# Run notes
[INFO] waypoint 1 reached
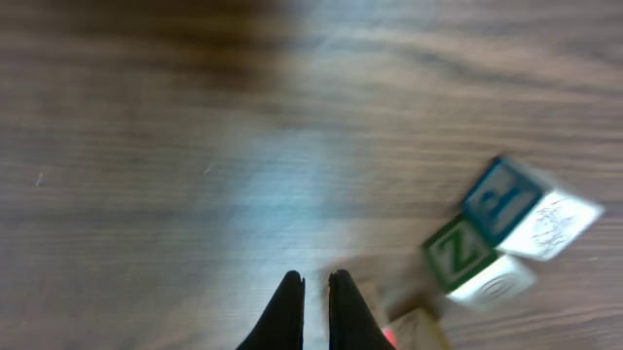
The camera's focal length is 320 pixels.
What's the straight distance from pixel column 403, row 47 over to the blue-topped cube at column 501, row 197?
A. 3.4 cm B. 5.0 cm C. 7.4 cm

C

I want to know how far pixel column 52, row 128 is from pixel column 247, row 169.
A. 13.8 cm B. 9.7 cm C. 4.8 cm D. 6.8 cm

D

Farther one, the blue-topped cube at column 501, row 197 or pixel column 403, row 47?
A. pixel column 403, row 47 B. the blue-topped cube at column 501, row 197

B

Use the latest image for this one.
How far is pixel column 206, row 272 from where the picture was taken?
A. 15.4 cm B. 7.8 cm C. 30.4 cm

A

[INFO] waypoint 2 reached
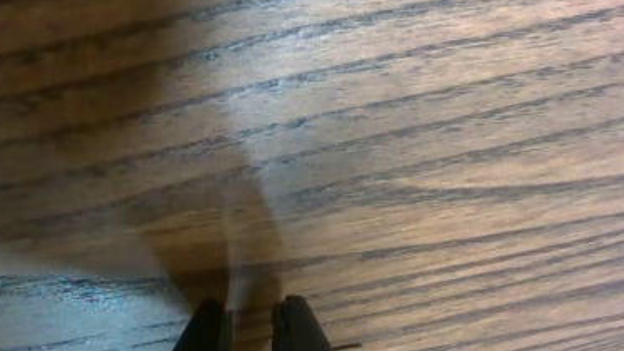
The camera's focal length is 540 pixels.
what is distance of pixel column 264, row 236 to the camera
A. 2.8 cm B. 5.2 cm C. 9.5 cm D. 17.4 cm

C

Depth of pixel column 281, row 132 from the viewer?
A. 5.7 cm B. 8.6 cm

B

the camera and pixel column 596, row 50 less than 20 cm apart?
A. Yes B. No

A

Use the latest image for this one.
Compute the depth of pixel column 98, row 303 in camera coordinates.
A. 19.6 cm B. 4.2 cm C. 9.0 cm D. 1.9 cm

C

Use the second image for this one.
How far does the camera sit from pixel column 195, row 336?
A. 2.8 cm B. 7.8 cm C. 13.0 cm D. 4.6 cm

B

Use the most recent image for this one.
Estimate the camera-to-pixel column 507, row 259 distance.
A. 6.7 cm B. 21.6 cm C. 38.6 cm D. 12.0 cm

D

